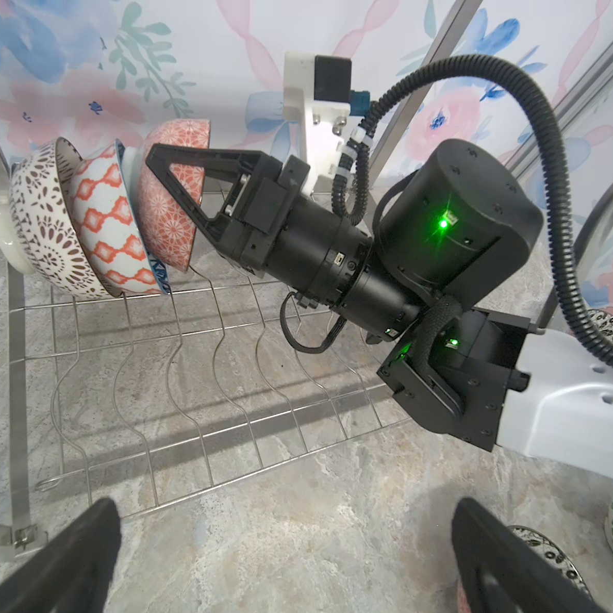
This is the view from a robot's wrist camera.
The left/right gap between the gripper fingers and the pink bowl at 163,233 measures 9 centimetres to the left.
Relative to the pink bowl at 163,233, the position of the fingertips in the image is lower.
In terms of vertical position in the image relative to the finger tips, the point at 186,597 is further down.
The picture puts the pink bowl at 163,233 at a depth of 25 centimetres.
